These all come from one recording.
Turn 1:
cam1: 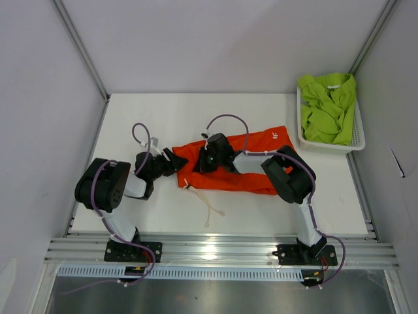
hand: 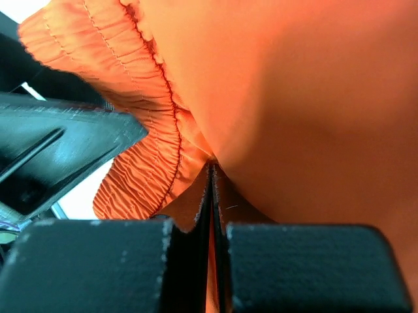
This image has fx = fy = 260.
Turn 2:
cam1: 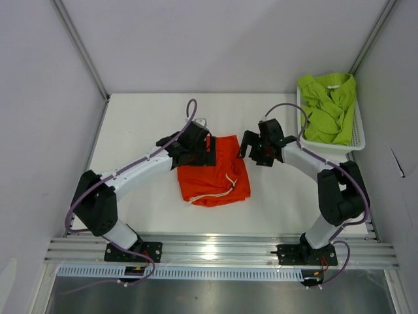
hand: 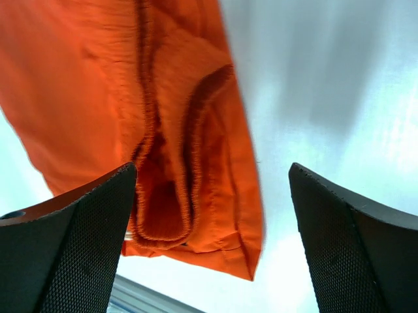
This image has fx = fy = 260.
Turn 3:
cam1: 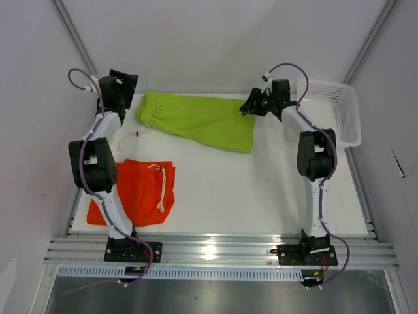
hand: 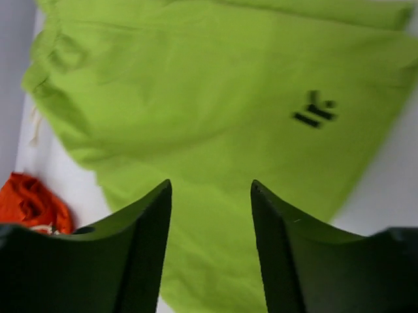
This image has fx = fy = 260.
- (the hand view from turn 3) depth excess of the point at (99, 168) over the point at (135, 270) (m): 0.286
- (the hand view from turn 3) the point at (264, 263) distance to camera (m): 0.108
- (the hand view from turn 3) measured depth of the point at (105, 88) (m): 0.359
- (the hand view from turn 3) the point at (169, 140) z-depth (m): 0.315
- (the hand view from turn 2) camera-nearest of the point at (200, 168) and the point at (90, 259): point at (90, 259)
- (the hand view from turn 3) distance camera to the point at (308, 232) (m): 0.073
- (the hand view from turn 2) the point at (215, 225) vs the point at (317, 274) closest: point at (317, 274)
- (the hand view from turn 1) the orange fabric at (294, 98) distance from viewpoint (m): 0.124
